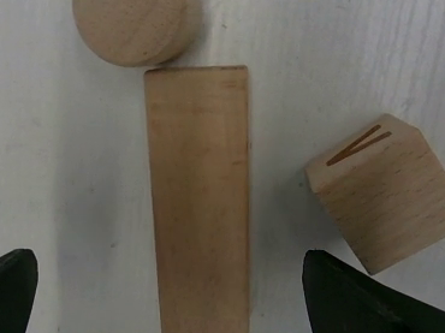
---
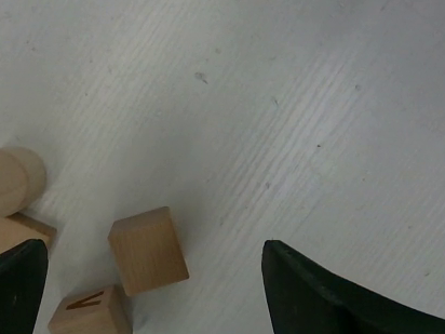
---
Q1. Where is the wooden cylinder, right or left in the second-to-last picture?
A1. left

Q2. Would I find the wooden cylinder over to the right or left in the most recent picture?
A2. left

